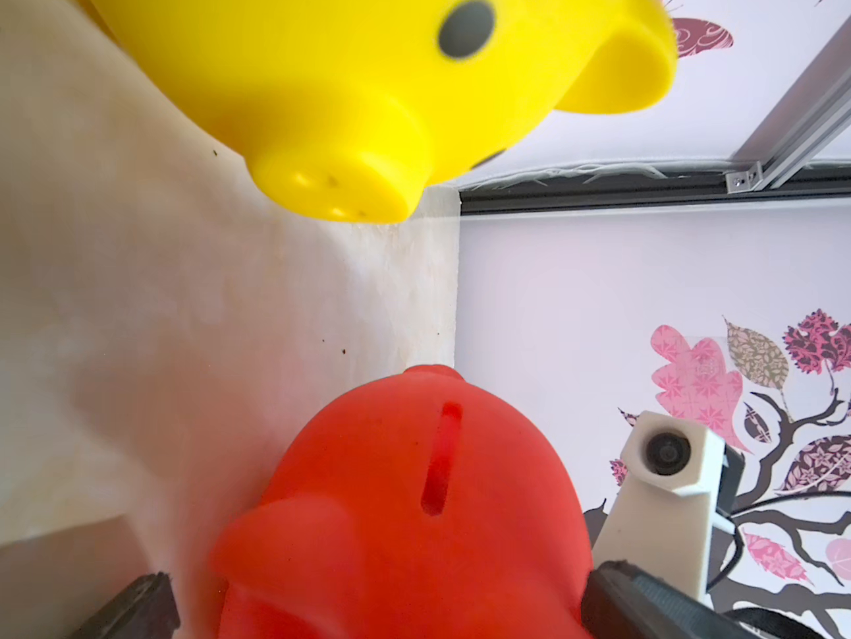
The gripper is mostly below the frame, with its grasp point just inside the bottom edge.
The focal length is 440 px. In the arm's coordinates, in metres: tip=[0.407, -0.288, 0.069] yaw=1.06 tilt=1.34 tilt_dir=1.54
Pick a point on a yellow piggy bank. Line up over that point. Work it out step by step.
Yellow piggy bank: pixel (318, 73)
Going straight down, the gripper lands at: (373, 600)
Offset right in the image ≈ -0.035 m
Offset up in the image ≈ 0.086 m
Image right, in the arm's axes = (cos(yaw), sin(yaw)) = (cos(1.06), sin(1.06)) = (0.489, 0.872)
Image up, in the arm's axes = (-sin(yaw), cos(yaw)) = (-0.872, 0.489)
Move = offset right × image right + offset up × image up = -0.035 × (0.489, 0.872) + 0.086 × (-0.872, 0.489) = (-0.092, 0.012) m
Target = tip + move = (0.407, -0.288) + (-0.092, 0.012) = (0.315, -0.276) m
Length of the move = √((-0.092)² + 0.012²) = 0.093 m
Lined up already (within 0.02 m)? 0.093 ≥ 0.02, so no
